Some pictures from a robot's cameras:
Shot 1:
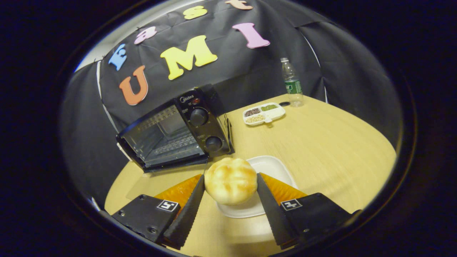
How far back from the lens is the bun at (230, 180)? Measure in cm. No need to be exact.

Around 12 cm.

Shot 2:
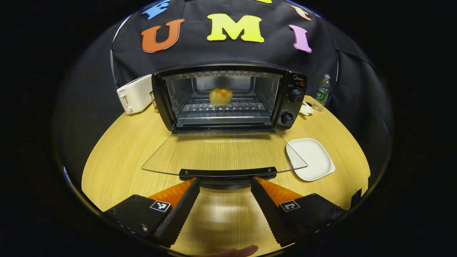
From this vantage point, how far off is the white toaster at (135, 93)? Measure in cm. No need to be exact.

Around 32 cm.

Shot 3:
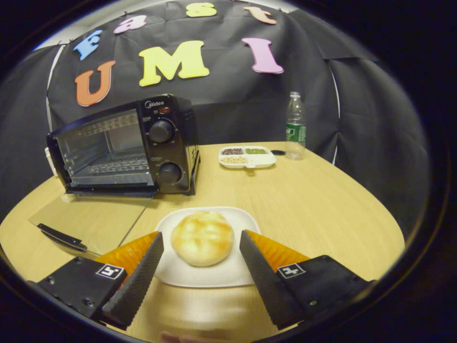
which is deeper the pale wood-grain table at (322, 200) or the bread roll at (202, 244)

The pale wood-grain table.

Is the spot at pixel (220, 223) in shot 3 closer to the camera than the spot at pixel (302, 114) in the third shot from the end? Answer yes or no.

Yes.

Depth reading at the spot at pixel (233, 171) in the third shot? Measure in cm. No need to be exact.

Around 40 cm.

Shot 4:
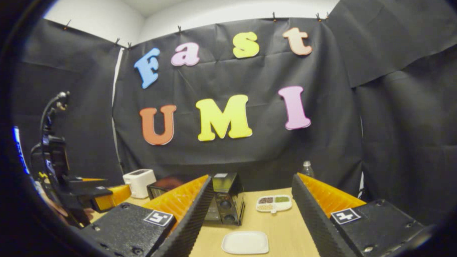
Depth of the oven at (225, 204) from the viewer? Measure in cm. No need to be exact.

Around 49 cm.

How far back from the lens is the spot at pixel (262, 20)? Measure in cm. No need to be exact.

Around 100 cm.

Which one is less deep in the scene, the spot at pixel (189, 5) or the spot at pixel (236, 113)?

The spot at pixel (236, 113).

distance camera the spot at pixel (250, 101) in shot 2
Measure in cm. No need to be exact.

Around 34 cm.

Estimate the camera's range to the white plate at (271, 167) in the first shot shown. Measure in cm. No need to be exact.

Around 22 cm.

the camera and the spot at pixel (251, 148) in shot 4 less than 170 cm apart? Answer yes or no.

Yes.

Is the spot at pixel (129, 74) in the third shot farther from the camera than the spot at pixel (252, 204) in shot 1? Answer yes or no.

Yes.

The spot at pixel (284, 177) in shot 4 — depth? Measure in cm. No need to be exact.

Around 93 cm.

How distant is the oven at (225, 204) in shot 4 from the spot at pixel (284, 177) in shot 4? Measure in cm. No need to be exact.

Around 57 cm.

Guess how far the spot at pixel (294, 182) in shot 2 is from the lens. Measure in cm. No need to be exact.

Around 18 cm.

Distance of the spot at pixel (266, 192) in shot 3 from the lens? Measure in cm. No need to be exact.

Around 30 cm.

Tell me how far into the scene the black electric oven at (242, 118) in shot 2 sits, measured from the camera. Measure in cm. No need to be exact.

Around 27 cm.

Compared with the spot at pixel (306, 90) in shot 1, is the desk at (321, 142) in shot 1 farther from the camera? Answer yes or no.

No.

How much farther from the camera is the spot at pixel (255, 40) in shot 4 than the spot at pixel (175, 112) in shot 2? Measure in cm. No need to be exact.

75 cm.

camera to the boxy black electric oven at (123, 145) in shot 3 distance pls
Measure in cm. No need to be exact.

Around 38 cm.

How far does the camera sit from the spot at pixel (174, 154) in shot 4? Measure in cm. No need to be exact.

Around 106 cm.

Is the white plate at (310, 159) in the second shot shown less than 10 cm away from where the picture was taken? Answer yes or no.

No.

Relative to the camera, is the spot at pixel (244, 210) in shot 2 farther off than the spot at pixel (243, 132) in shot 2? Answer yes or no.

No.

